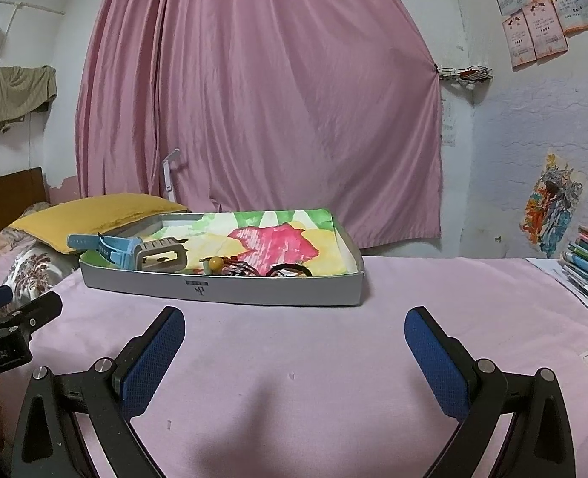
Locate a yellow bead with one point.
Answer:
(217, 263)

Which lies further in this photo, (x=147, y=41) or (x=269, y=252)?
(x=147, y=41)

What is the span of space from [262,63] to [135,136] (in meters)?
0.897

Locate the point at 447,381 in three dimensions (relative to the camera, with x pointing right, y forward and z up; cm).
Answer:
(5.1, 6.6, -4.7)

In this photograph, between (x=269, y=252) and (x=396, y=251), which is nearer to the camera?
(x=269, y=252)

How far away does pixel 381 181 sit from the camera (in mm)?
1295

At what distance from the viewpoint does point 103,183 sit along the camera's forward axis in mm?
1506

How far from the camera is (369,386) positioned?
0.158 meters

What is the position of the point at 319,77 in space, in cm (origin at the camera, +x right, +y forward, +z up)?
(13.2, 113.3, 80.9)

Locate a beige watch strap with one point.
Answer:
[163,258]

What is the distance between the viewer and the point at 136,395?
0.200ft

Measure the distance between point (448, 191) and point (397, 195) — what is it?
0.336 metres

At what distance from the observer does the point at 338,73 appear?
3.661ft

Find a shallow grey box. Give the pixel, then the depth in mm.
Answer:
(227, 288), 243 mm

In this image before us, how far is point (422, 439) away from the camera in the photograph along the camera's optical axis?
10.9cm

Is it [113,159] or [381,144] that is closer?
[381,144]

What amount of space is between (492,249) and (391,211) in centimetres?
59.0

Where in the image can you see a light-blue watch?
(120, 248)

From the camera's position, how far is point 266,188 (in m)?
1.387

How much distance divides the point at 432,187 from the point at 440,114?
41.2 centimetres

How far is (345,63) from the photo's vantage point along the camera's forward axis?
109.3 cm
